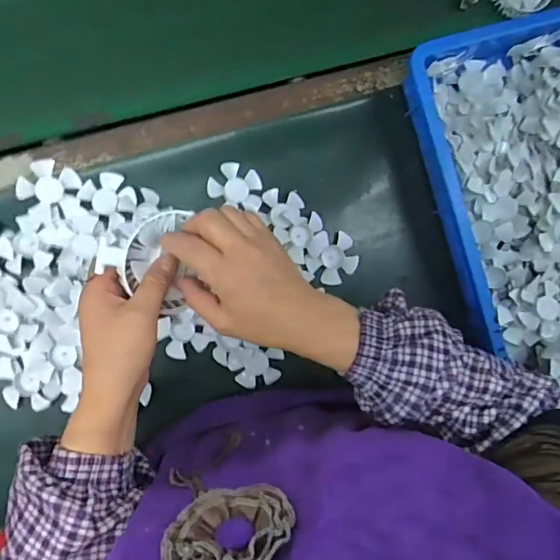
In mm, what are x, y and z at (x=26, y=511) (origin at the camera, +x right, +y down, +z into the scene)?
(-182, 166, 346)

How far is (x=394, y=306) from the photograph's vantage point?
42.3cm

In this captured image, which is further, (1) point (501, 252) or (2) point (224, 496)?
(1) point (501, 252)

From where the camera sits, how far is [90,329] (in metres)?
0.379

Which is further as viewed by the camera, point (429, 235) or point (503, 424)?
point (429, 235)

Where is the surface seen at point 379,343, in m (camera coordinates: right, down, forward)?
(0.081, 0.051, 0.390)

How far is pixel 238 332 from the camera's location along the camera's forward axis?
38.5cm

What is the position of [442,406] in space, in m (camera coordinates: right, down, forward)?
(0.132, 0.103, 0.392)

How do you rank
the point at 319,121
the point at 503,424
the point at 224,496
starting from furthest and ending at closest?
the point at 319,121, the point at 503,424, the point at 224,496

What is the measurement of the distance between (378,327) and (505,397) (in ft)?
0.370

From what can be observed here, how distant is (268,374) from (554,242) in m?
0.437

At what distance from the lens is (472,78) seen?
26.27 inches

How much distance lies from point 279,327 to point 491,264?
42.4cm

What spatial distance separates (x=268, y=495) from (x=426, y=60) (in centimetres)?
56.5

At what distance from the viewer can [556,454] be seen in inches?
13.41

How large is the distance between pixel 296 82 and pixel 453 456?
0.528m

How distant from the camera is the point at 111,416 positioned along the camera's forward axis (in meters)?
0.372

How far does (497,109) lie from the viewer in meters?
0.664

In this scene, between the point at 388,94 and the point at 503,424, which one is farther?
the point at 388,94

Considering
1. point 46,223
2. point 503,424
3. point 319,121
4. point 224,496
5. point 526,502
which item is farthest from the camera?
point 319,121

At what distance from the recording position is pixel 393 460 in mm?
324

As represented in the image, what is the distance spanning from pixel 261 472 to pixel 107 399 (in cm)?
13.0

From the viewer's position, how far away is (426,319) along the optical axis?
1.321ft
